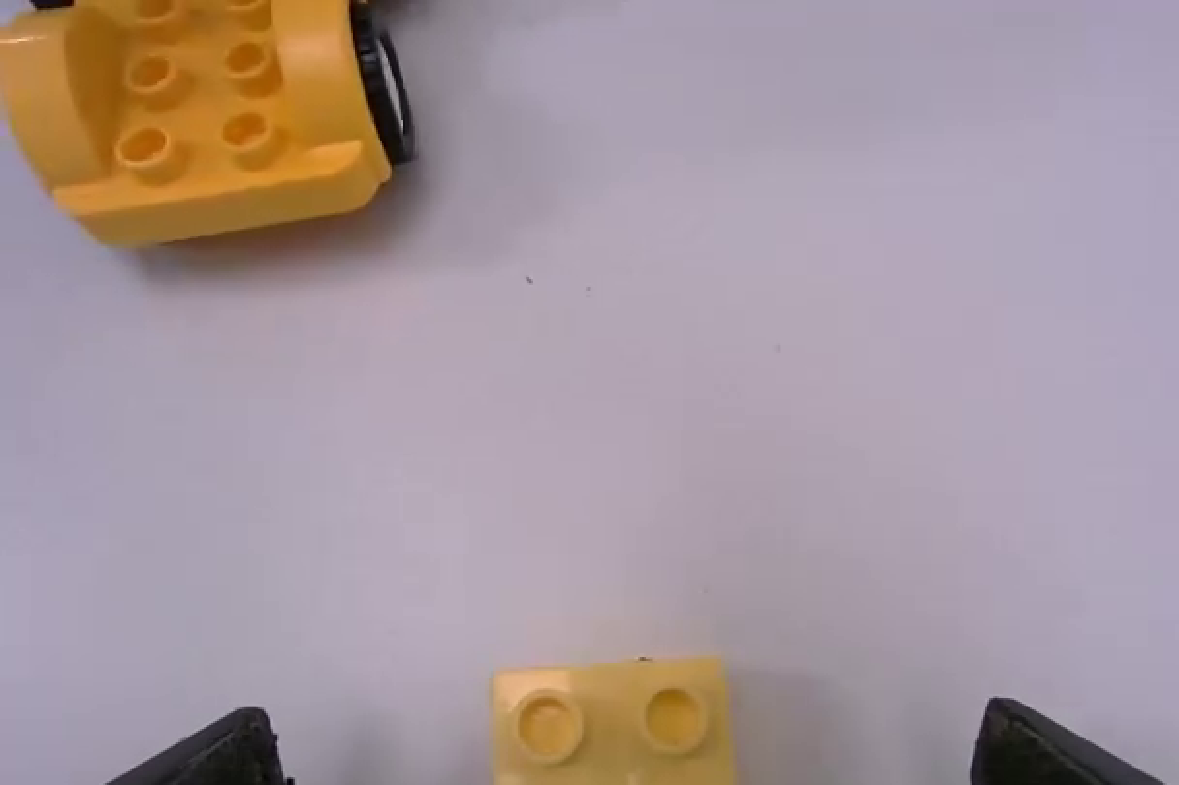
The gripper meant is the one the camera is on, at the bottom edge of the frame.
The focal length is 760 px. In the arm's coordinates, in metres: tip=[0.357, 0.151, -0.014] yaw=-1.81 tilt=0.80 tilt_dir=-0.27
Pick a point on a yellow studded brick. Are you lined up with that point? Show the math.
Yellow studded brick: at (617, 784)
Where the gripper would land if lowered vertically: (627, 748)
Error right in the picture ≈ -0.001 m
Error up in the picture ≈ -0.003 m
Picture right, in the arm's axes = (cos(yaw), sin(yaw)) = (cos(-1.81), sin(-1.81)) = (-0.237, -0.972)
Picture up, in the arm's axes = (-sin(yaw), cos(yaw)) = (0.972, -0.237)
Move = error right × picture right + error up × picture up = -0.001 × (-0.237, -0.972) + (-0.003) × (0.972, -0.237) = (-0.003, 0.002) m
New position = tip + move = (0.357, 0.151) + (-0.003, 0.002) = (0.354, 0.153) m
Distance to move = √((-0.003)² + 0.002²) = 0.004 m
Lined up (within 0.02 m)? 0.004 < 0.02, so yes
